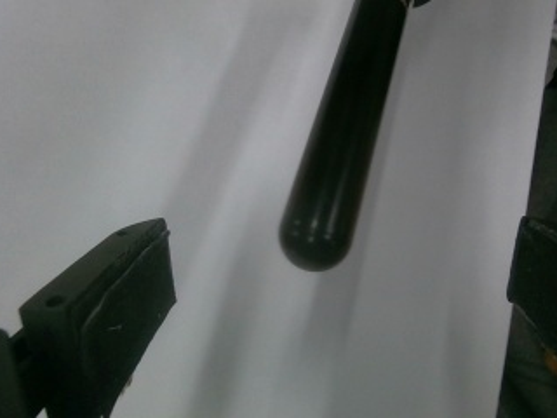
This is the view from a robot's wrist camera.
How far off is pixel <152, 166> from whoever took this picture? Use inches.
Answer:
6.7 inches.
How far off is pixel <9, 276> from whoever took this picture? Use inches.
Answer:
6.0 inches.
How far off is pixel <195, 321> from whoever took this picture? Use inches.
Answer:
6.0 inches.
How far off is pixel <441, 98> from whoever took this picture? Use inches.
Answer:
7.5 inches.
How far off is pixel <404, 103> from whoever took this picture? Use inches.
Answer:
7.4 inches.
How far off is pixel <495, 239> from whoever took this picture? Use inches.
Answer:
6.8 inches.
